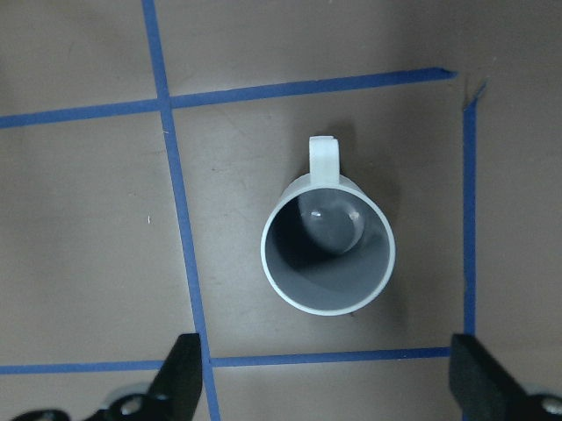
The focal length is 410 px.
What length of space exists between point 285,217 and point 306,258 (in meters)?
0.036

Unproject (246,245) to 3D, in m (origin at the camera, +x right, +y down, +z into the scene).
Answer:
(-0.031, 0.028, 0.322)

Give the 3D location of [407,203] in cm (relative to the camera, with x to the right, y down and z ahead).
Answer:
(9.3, -0.5, 30.8)

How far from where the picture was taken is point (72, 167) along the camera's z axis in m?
0.316

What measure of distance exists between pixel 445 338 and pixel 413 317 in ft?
0.114

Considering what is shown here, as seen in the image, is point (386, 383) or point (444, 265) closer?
point (444, 265)

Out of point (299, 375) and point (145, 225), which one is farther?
point (299, 375)

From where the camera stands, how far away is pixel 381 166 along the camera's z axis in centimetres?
30.2

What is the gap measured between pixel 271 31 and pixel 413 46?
3.88 inches

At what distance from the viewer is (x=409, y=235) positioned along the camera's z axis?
1.033 feet

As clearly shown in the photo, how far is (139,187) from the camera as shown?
315 mm

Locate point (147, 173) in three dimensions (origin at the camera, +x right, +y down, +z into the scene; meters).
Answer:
(-0.106, -0.028, 0.312)

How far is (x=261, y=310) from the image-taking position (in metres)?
0.336

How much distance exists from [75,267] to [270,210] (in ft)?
0.561

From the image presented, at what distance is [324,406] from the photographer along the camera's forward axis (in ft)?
1.169

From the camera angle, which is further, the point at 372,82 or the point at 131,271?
the point at 131,271

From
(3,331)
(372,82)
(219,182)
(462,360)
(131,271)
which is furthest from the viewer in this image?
(3,331)

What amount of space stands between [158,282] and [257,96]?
0.559 ft

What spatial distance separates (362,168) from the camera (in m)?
0.304

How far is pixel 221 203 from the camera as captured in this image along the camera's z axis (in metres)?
0.315

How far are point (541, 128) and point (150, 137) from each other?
28.4 centimetres

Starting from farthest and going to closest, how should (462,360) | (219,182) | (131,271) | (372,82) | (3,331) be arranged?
1. (3,331)
2. (131,271)
3. (219,182)
4. (372,82)
5. (462,360)

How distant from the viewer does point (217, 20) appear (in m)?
0.282
